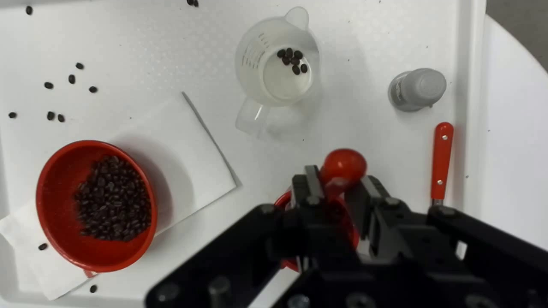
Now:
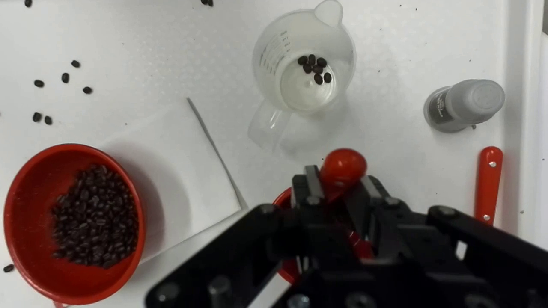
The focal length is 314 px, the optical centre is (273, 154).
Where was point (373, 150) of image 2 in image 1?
[347, 131]
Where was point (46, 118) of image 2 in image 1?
[59, 116]
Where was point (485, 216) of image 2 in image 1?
[439, 181]
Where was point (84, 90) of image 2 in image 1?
[90, 89]
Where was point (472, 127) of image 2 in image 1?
[429, 106]
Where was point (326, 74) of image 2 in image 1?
[302, 65]
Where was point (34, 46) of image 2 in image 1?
[39, 51]
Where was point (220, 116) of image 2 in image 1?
[213, 107]
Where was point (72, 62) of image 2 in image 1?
[77, 65]
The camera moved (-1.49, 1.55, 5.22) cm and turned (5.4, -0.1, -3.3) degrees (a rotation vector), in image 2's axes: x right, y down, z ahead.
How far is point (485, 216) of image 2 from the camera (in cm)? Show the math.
Same point in image 1: (439, 181)
Lens distortion: small
Without the rotation = (439, 181) rotated by (-5.4, 0.1, 3.3) degrees = (439, 221)
Parallax in x = 439 - 485 = -46 px
Pixels from centre = 439 - 273 = 166 px
Depth = (focal length * move right - pixels from centre * move ahead) / parallax = (314 * (-1.49) - 166 * 5.22) / (-46) = (-467.86 - 866.52) / (-46) = -1334.38 / (-46) = 29.0 cm
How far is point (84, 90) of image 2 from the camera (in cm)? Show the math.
Same point in image 1: (90, 89)
Lens distortion: small
Without the rotation = (90, 89) rotated by (-5.4, 0.1, 3.3) degrees = (97, 109)
Parallax in y = 109 - 90 = 19 px
Pixels from centre = 109 - 154 = -45 px
Depth = (focal length * move down - pixels from centre * move ahead) / parallax = (314 * 1.55 - (-45) * 5.22) / 19 = (486.7 - (-234.9)) / 19 = 721.6 / 19 = 38.0 cm
